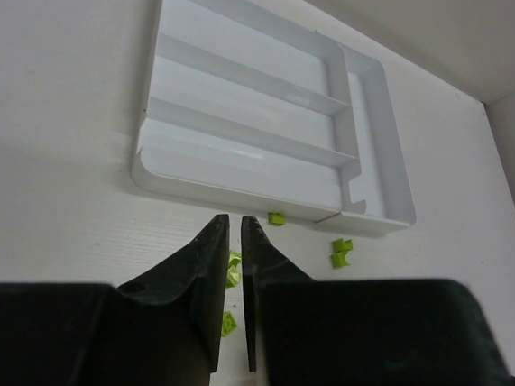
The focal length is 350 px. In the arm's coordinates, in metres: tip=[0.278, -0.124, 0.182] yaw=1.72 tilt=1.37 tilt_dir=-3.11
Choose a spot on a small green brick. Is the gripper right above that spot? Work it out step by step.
Small green brick: pixel (230, 324)
Spot straight below the gripper: (139, 287)
Offset right in the image ≈ 0.080 m
Offset up in the image ≈ -0.026 m
Image right, in the arm's axes = (cos(yaw), sin(yaw)) = (cos(1.72), sin(1.72)) = (-0.149, 0.989)
Image up, in the arm's axes = (-sin(yaw), cos(yaw)) = (-0.989, -0.149)
Move = offset right × image right + offset up × image up = 0.080 × (-0.149, 0.989) + (-0.026) × (-0.989, -0.149) = (0.014, 0.083) m
New position = tip + move = (0.278, -0.124) + (0.014, 0.083) = (0.292, -0.041) m
Length of the move = √(0.014² + 0.083²) = 0.084 m
Lined up (within 0.02 m)? 0.084 ≥ 0.02, so no
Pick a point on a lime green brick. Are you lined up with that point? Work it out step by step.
Lime green brick: pixel (343, 244)
Spot straight below the gripper: (139, 287)
Offset right in the image ≈ 0.220 m
Offset up in the image ≈ 0.064 m
Image right, in the arm's axes = (cos(yaw), sin(yaw)) = (cos(1.72), sin(1.72)) = (-0.149, 0.989)
Image up, in the arm's axes = (-sin(yaw), cos(yaw)) = (-0.989, -0.149)
Move = offset right × image right + offset up × image up = 0.220 × (-0.149, 0.989) + 0.064 × (-0.989, -0.149) = (-0.096, 0.208) m
New position = tip + move = (0.278, -0.124) + (-0.096, 0.208) = (0.182, 0.084) m
Length of the move = √((-0.096)² + 0.208²) = 0.229 m
Lined up (within 0.02 m)? 0.229 ≥ 0.02, so no
